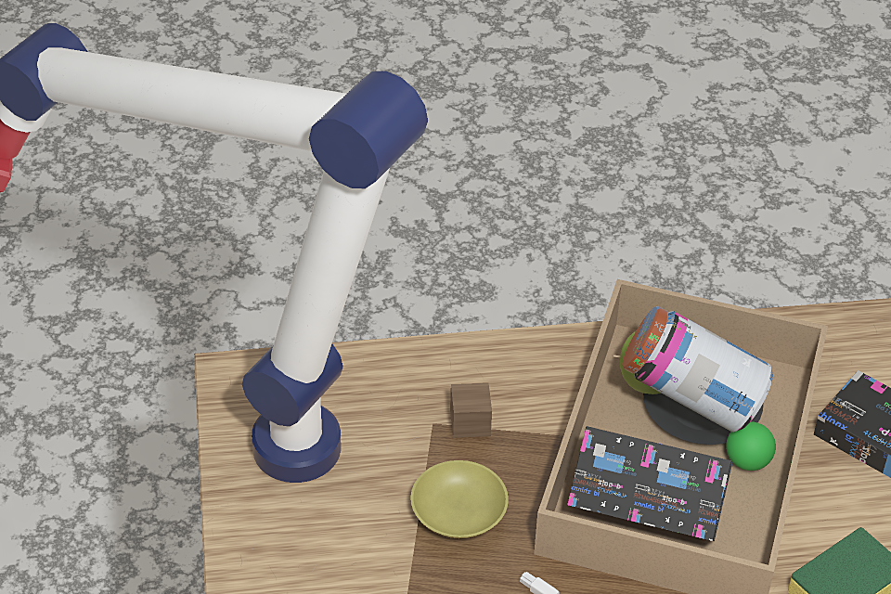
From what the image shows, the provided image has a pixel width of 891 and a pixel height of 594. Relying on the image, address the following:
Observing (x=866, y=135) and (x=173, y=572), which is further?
(x=866, y=135)

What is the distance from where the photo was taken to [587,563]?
2.065 metres

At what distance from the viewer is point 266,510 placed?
6.948ft

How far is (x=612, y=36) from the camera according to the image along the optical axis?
13.776ft

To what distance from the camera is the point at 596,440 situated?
2.068 m

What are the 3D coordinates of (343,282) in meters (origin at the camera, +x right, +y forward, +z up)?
(-0.104, 1.910, 0.015)

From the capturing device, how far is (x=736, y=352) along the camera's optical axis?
2.111m

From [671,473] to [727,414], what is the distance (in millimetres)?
108

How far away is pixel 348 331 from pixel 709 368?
152.6cm

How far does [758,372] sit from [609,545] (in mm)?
265

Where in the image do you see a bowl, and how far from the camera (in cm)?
(459, 498), 213.0 cm

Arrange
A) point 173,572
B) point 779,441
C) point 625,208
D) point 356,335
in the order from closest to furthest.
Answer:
point 779,441, point 173,572, point 356,335, point 625,208

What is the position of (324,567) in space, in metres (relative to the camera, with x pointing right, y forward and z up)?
(-0.134, 2.064, -0.300)

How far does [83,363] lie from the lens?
346.8 cm

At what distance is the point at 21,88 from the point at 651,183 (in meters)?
1.990

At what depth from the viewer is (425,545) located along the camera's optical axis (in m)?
2.088

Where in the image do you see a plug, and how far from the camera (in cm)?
(537, 585), 203.6 cm

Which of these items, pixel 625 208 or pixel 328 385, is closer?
pixel 328 385

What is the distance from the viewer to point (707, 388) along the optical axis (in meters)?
2.093
